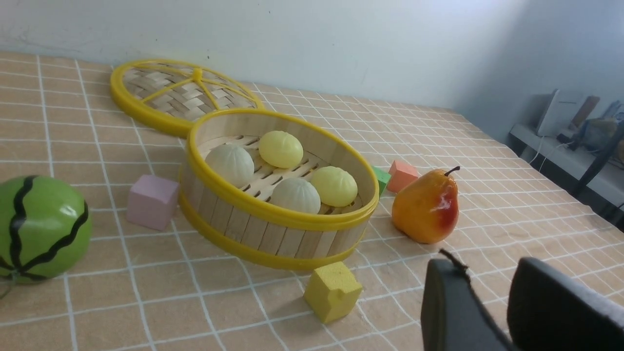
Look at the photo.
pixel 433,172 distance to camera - 56.2 cm.
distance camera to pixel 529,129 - 138.4 cm.
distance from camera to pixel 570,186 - 131.9 cm.
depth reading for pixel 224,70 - 77.4 cm.
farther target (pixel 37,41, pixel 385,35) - Pixel 385,35.
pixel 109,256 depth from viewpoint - 36.3 cm.
